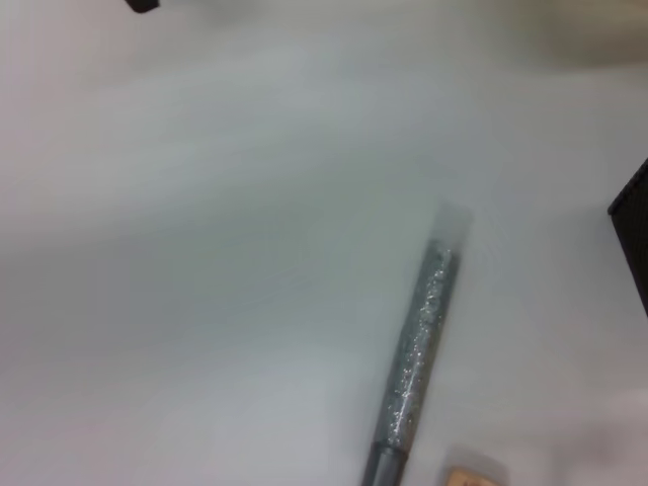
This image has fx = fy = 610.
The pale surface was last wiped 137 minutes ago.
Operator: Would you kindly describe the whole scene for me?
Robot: A slim, dark grey, sparkly object, like a pen or tube, lies on a pale, smooth surface. A small orange-tan object is partly visible at the bottom edge, and a beige shape is blurred in the top right corner. Black shapes also show at the right edge and near the top left.
Operator: How far is the spot at pixel (363, 226) from where the picture was taken?
Robot: Somewhere near 26 cm.
Operator: How far does the tube at (418, 354) lie from the point of view of this shot?
Robot: Maybe 23 cm.
Operator: From this vantage point, how far off is the spot at pixel (182, 158)?
Robot: Close to 28 cm.
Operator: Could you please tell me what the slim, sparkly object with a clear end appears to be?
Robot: Probably a glitter pen or tube
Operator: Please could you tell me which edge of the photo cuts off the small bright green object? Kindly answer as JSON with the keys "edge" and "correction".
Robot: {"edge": "bottom", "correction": "The small object at the bottom edge is orange-tan, not bright green."}
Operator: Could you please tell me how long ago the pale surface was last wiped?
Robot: The pale surface was last wiped 137 minutes ago.
